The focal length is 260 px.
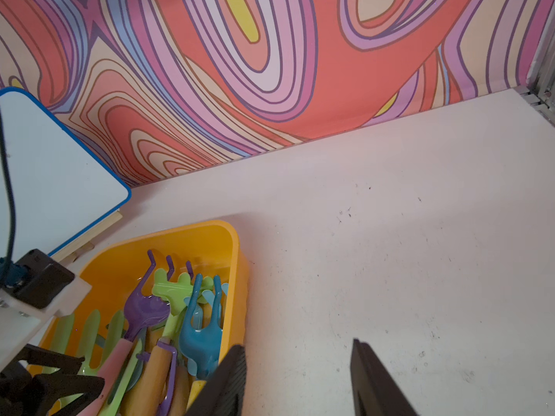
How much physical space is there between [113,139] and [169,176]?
12.7cm

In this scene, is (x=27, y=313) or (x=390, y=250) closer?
(x=27, y=313)

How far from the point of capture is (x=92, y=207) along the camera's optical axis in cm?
50.9

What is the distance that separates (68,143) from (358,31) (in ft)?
1.605

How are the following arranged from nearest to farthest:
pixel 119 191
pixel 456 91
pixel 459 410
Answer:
pixel 459 410 → pixel 456 91 → pixel 119 191

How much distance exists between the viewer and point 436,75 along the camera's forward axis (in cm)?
43.1

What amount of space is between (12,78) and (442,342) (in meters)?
0.775

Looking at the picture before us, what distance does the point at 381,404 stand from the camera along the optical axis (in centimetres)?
6.2

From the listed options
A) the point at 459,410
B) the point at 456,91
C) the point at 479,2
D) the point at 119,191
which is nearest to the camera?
the point at 459,410

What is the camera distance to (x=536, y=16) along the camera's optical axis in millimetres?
362

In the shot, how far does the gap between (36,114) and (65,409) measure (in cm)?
37.4

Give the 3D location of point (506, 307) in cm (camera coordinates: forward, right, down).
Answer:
(24.0, 23.1, 9.3)

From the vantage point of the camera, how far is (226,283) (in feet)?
1.146

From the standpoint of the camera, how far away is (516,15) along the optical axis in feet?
1.197

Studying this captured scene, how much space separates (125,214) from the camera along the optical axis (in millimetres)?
576

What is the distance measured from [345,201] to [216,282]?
0.707 feet

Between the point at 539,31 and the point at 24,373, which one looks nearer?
the point at 24,373

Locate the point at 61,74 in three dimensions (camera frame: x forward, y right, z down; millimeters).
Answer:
(507, -382, -223)

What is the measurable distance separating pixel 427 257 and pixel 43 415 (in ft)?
1.276

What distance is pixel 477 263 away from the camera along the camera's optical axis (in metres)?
0.274

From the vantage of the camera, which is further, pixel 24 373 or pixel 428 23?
pixel 428 23

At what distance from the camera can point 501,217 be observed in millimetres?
294

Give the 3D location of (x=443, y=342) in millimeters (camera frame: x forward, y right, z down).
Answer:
(243, 165, 125)
